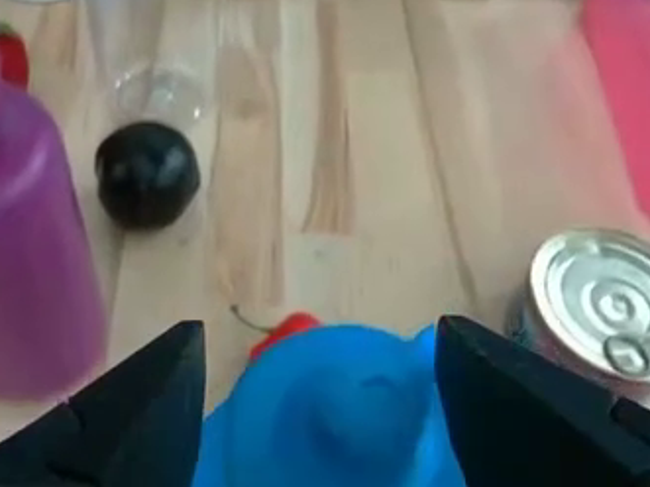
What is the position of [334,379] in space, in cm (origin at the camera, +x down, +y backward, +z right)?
(2.2, -10.4, 0.1)

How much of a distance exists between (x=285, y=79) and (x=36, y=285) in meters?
0.266

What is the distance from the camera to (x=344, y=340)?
0.115 metres

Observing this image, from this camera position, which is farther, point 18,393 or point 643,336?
point 643,336

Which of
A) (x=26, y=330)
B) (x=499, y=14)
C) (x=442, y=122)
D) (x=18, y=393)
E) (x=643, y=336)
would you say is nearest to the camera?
(x=26, y=330)

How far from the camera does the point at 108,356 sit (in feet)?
0.992

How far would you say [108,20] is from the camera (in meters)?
0.343

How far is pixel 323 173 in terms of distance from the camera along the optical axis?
393mm

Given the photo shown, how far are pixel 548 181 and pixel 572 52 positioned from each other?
0.148 meters

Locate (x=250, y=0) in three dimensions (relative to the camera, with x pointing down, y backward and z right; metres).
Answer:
(-0.189, -0.496, -0.059)

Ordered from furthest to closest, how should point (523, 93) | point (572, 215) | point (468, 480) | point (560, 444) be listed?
point (523, 93)
point (572, 215)
point (468, 480)
point (560, 444)

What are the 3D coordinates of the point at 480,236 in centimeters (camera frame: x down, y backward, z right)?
(-0.4, -37.9, 8.9)

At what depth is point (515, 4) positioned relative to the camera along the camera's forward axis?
53.8 cm

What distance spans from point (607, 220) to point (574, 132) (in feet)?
0.252

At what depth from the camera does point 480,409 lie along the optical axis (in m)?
0.091

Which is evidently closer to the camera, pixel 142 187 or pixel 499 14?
pixel 142 187

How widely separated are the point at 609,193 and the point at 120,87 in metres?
0.311

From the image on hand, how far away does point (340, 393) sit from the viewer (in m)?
0.101

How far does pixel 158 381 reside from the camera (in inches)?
3.10

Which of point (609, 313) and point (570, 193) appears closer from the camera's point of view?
point (609, 313)

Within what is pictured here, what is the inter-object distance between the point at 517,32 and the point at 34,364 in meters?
0.429

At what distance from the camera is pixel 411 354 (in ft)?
0.368

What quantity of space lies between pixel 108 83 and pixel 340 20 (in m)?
0.195
